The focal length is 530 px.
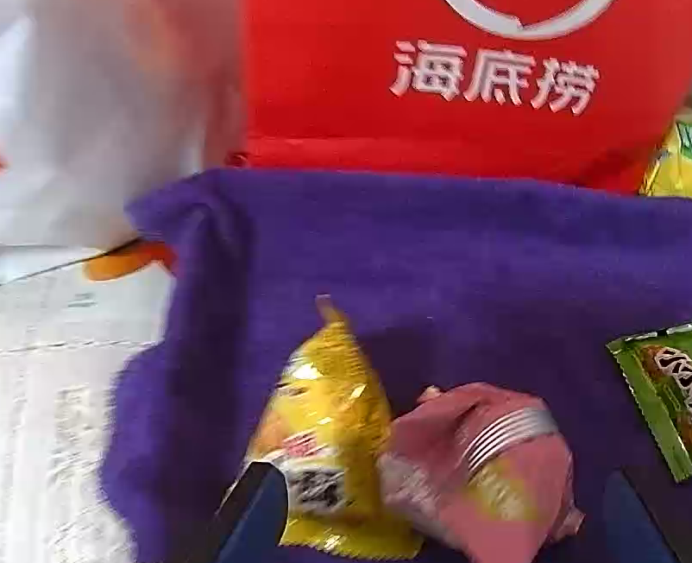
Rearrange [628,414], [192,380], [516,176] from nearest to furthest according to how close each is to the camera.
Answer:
[192,380] < [628,414] < [516,176]

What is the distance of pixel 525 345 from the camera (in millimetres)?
231

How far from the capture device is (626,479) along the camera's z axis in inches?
3.44

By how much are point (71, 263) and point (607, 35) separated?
28.5 cm

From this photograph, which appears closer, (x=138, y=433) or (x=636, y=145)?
(x=138, y=433)

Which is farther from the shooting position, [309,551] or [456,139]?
[456,139]

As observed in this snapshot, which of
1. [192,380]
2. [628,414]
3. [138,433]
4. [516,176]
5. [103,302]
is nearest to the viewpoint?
[138,433]

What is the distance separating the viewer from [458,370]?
22.2cm

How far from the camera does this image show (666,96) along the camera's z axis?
0.744ft

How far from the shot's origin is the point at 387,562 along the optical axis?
0.17 metres

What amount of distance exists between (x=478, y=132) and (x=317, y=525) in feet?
0.62

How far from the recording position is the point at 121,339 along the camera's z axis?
0.23 metres

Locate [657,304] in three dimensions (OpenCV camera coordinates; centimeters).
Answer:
(16.5, 1.0, 24.7)

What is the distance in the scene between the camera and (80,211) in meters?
0.23

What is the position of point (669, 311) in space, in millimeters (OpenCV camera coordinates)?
(171, 13, 245)

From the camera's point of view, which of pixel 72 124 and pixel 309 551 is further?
pixel 72 124

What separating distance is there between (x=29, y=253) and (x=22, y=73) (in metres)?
0.11

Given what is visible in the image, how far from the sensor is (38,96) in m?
0.17

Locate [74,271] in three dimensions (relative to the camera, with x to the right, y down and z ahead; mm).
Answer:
(-144, -8, 254)

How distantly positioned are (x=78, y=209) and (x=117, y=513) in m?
0.14

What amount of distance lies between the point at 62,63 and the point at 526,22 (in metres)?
0.19

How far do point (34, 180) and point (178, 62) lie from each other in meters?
0.09

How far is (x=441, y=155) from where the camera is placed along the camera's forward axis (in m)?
0.26
